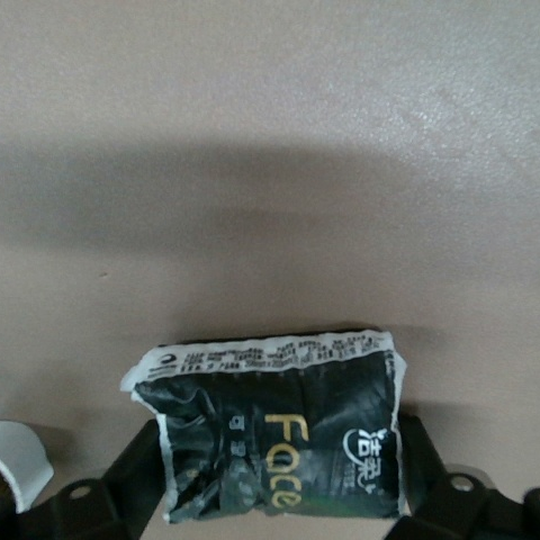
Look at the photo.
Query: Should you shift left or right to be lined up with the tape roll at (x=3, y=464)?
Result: left
